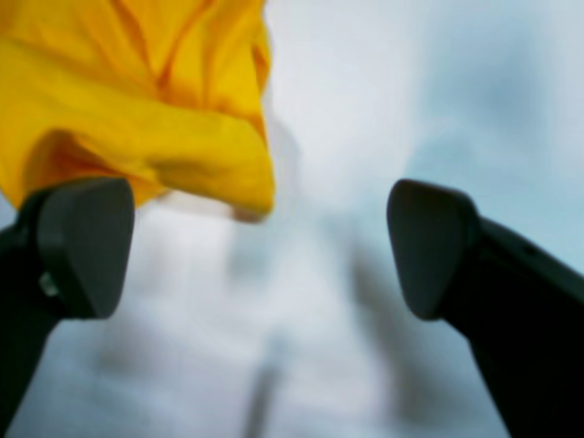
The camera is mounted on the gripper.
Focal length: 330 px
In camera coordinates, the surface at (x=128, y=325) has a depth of 222 mm.
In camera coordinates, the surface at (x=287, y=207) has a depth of 199 mm.
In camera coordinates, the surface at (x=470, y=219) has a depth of 67 mm.
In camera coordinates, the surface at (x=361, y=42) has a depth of 199 mm.
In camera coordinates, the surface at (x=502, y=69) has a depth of 177 mm.
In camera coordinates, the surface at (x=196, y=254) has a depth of 213 mm.
